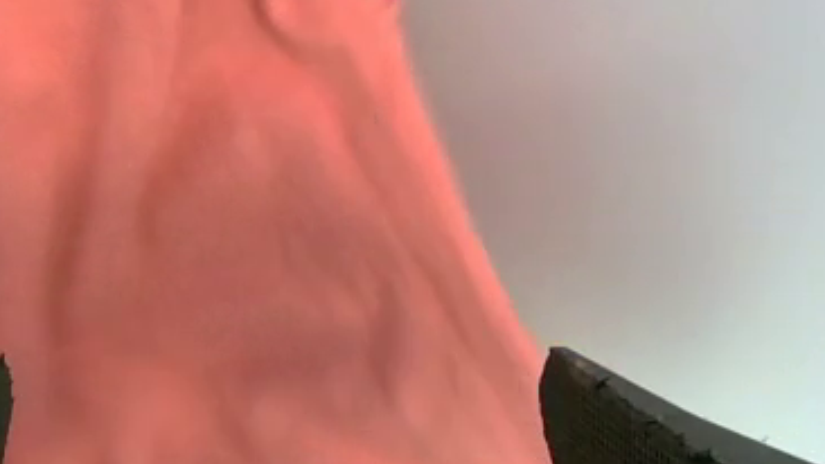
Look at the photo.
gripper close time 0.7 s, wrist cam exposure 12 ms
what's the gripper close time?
0.7 s

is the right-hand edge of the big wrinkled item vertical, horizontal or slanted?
slanted

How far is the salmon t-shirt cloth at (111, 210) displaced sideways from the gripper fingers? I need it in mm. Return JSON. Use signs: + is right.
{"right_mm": -40}

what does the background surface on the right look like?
plain, smooth, pale grey

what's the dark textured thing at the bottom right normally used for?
gripping objects

